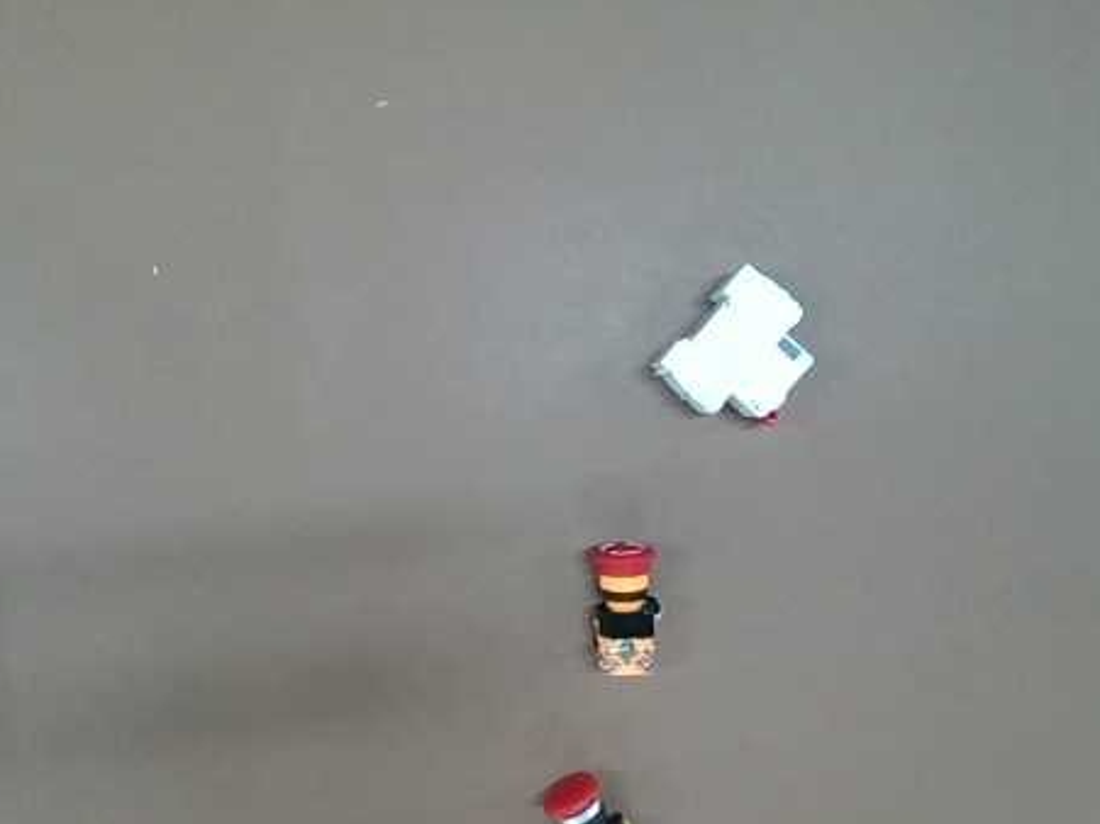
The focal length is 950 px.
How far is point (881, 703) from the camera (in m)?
0.59
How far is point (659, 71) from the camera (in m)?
0.54
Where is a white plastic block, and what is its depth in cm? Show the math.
Position in the image: (735, 347)
Endpoints: (696, 411), (793, 299)
Apparent size = sqrt((793 - 696)**2 + (411 - 299)**2) = 148 px
Physical size ~ 8.3 cm
Depth = focal length * physical size / apparent size = 950 * 8.3 / 148 = 53.3 cm
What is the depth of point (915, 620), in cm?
58.6
